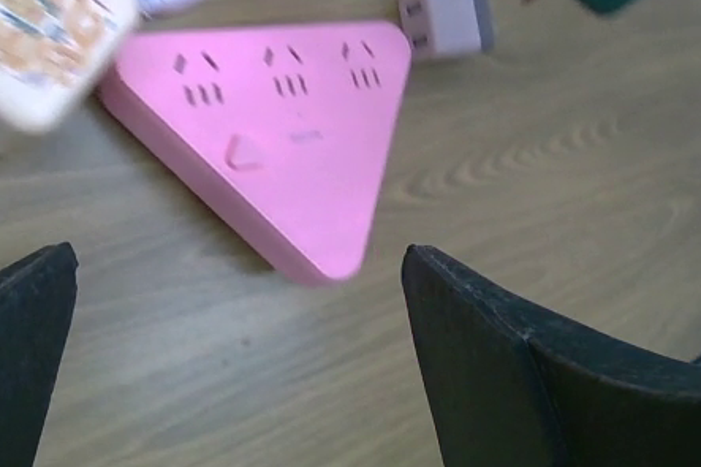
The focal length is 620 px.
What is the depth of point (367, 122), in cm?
28.5
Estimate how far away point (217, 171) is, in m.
0.246
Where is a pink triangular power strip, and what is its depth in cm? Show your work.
Pixel: (271, 119)
Opposite edges: (100, 94), (385, 162)
Size in the image = √((385 - 100)² + (162 - 94)²) = 293 px
Actual size ≈ 12.8 cm
Distance from the camera = focal length × actual size / size in the image = 620 × 12.8 / 293 = 27.1 cm
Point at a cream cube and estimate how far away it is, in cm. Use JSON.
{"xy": [0, 24], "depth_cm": 16.6}
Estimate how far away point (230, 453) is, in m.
0.285
